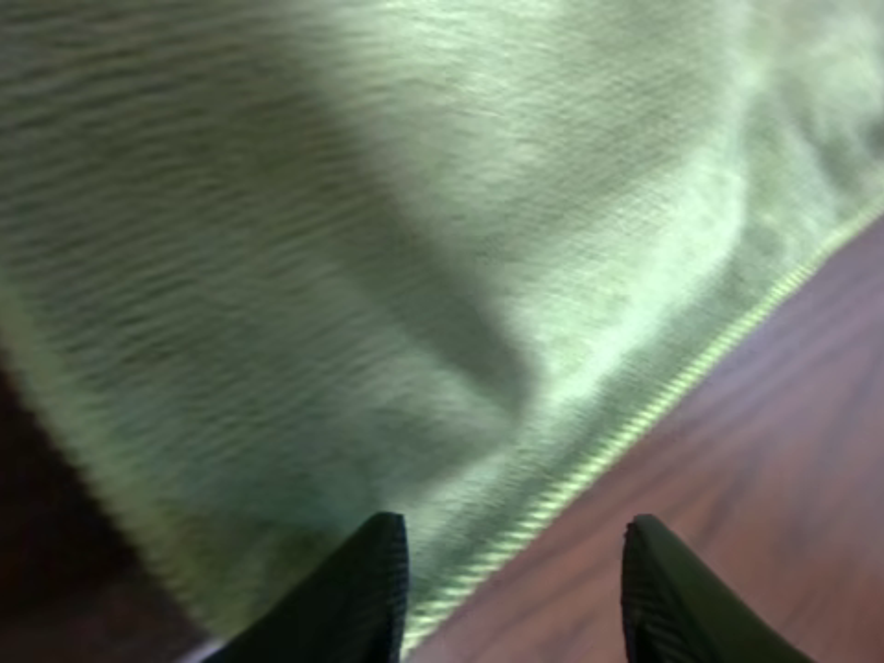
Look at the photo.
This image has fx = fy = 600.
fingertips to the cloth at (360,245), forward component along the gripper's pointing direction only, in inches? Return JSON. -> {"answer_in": 0.6}
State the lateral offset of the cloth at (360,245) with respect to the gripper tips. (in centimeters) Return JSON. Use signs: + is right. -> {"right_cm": -2.1}
